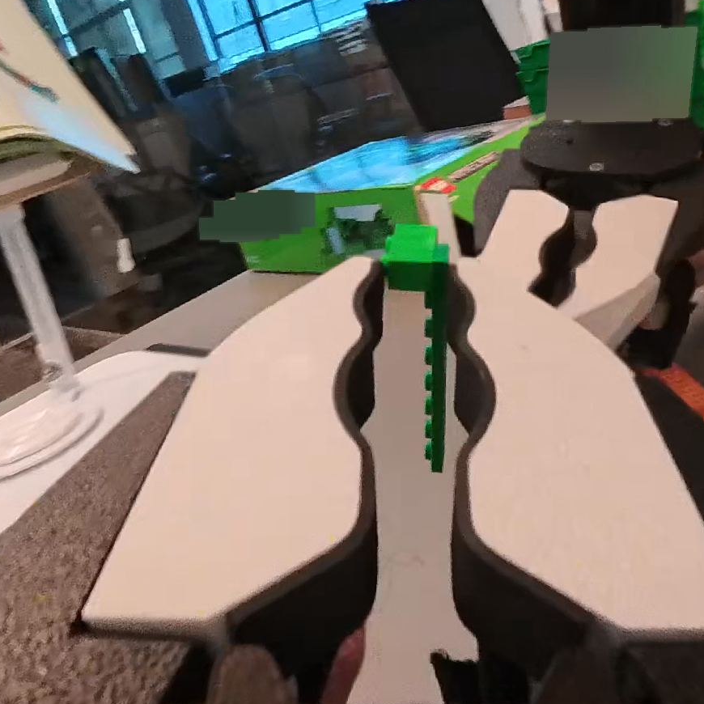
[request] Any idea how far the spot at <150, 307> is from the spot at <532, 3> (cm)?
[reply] 310.4cm.
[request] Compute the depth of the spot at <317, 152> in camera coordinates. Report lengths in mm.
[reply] 3869mm.
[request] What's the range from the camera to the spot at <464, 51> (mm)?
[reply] 1573mm.
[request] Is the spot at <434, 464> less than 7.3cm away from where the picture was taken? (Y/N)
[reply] N.
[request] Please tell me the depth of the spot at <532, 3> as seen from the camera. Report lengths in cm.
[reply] 407.8cm.
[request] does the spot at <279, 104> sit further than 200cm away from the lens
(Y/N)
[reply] Y.
